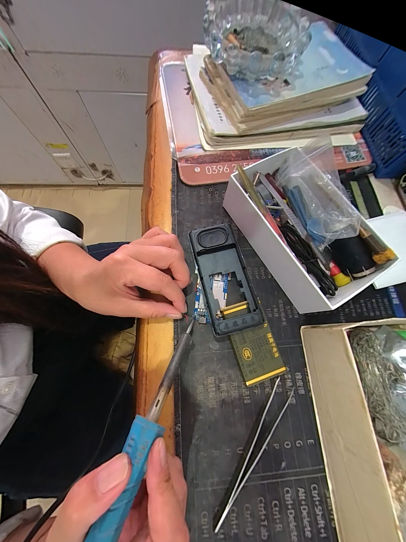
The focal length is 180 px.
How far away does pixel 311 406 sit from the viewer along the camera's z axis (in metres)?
0.19

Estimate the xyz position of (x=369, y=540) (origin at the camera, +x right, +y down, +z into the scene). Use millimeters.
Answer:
(121, 196, 133)

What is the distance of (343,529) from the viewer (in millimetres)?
154

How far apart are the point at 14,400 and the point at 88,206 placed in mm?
1213

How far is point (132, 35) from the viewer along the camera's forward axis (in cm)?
44.8

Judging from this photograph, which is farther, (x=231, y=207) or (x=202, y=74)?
(x=202, y=74)

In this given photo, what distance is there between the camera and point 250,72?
0.24 metres

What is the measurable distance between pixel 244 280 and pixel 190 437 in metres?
0.16

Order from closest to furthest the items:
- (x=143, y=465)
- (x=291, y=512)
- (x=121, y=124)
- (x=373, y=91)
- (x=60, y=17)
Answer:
(x=143, y=465), (x=291, y=512), (x=373, y=91), (x=60, y=17), (x=121, y=124)

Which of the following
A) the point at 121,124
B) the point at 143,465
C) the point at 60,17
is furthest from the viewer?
the point at 121,124

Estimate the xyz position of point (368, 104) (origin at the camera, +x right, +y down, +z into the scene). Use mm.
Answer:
(259, -260, 286)

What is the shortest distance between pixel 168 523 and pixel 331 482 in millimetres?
157

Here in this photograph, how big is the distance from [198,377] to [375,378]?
161 mm

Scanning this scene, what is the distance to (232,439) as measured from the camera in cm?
17.4

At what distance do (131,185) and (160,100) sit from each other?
0.94m

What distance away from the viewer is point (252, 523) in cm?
15.7

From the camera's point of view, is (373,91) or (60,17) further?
(60,17)

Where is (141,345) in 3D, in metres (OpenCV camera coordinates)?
(-0.069, 0.083, 0.204)

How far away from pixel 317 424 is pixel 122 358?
421mm

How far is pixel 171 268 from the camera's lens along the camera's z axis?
0.18 meters

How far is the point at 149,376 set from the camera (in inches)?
7.53

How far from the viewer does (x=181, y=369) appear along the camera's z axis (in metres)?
0.19

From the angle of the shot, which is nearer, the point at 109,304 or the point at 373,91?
the point at 109,304
